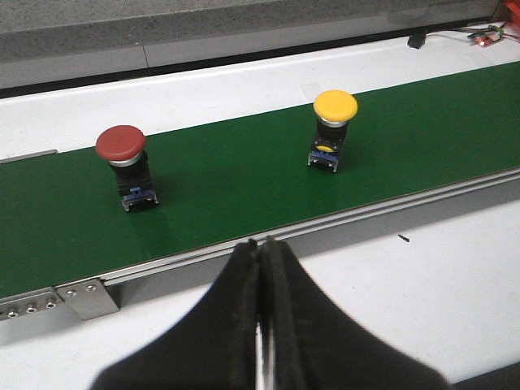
- how wide would u say the yellow button at column 335, row 105 is
Roughly is fine. Answer in a sentence.
- It's about 4 cm across.
- Any idea how wide the red button at column 119, row 142 is? Roughly is fine. Tell me briefly.
- Approximately 4 cm.
- How far away does the red button at column 119, row 142 sit from the point where this was shot? Roughly is fine. Tell me briefly.
- Approximately 31 cm.
- Report the point-to-point distance between the yellow button at column 335, row 105 and the red button at column 119, row 142. Roughly is fine. Tell me briefly.
- roughly 18 cm
- distance camera the yellow button at column 335, row 105
Roughly is fine. Tell me briefly.
- Close to 34 cm.
